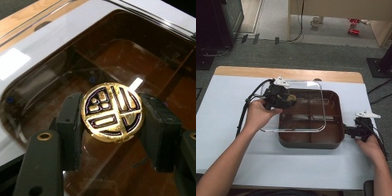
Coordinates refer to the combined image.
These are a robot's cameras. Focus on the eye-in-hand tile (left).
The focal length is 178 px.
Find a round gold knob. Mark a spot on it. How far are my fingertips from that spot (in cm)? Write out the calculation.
Where the fingertips would meet: pixel (110, 109), depth ≈ 11.4 cm
Round gold knob: pixel (111, 111), depth ≈ 8.6 cm
Ahead = object depth - fingertip depth = 8.6 - 11.4 = -2.8 cm
Right of the fingertips ≈ -0.2 cm
Down from the fingertips ≈ -0.1 cm
Total distance = √(ahead² + right² + down²) = √((-2.8)² + (-0.2)² + (-0.1)²) = 2.8 cm
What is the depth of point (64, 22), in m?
0.346
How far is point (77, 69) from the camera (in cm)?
26.1
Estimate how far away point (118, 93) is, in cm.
9.1
